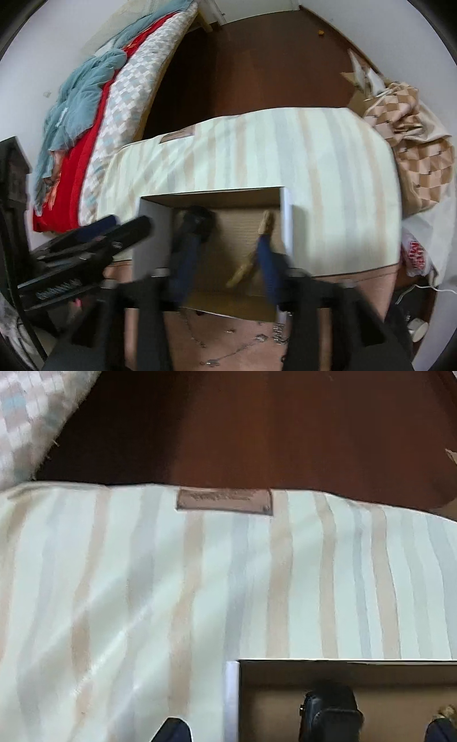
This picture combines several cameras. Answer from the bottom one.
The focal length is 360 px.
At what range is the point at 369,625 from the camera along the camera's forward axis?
0.761 ft

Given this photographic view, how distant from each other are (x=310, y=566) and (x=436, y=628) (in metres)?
0.109

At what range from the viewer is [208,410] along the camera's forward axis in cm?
100.8

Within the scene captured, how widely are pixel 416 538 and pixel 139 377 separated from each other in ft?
3.730

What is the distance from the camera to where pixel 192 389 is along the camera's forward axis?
1.058 m

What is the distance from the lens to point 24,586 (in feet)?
0.800

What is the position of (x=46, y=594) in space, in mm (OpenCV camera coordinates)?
(-137, 21, 240)

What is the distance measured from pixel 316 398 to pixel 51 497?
99.6cm

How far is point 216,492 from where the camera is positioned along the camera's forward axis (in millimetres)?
282

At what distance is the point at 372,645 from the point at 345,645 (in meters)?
0.020

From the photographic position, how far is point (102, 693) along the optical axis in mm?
199

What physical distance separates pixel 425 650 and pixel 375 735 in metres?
0.076

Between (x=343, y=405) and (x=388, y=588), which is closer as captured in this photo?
(x=388, y=588)

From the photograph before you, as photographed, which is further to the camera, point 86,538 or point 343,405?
point 343,405

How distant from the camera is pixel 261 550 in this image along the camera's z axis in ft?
0.826

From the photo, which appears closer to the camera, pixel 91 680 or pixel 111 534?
pixel 91 680

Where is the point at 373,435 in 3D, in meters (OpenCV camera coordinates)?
(0.422, -0.392, 0.991)

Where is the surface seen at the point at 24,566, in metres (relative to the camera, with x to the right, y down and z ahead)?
(-0.164, 0.000, 0.252)

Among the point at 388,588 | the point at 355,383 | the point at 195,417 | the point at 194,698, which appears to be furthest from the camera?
the point at 355,383

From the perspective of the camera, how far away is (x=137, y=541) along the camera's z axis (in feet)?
0.839

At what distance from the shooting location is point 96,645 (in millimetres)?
220

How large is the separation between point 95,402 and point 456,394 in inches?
51.41

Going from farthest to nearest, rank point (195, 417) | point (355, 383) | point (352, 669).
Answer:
point (355, 383) → point (195, 417) → point (352, 669)
